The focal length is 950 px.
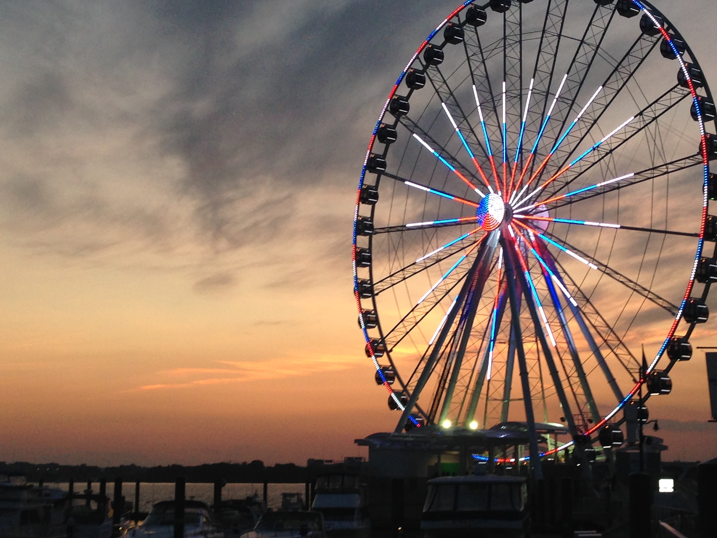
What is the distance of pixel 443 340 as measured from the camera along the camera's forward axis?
148 ft

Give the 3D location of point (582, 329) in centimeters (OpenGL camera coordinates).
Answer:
(961, -261, -4067)

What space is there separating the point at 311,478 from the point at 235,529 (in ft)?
57.8

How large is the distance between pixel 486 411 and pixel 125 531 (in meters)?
18.7

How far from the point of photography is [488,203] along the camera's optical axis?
141 feet

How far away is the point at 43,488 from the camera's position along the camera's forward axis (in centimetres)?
5081

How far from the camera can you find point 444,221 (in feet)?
144

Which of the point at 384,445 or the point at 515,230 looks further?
the point at 384,445

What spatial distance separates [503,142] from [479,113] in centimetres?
185

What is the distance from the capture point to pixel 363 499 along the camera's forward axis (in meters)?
50.2

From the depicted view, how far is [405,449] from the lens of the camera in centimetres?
5335

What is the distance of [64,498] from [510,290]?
2375 centimetres

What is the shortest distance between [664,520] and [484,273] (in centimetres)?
1818

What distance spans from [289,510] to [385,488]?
60.3 feet

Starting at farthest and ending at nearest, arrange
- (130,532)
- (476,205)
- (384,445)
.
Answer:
(384,445) → (476,205) → (130,532)

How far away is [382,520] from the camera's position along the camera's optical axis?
55.2 m

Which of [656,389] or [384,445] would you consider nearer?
[656,389]

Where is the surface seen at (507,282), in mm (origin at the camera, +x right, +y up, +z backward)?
(6681, -609, -42434)

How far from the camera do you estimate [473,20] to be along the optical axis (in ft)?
146

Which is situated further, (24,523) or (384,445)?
(384,445)

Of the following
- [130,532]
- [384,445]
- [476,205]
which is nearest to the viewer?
[130,532]

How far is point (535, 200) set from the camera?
4246 centimetres

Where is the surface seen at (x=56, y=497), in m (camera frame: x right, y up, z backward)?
(-16.73, -12.66, -53.14)
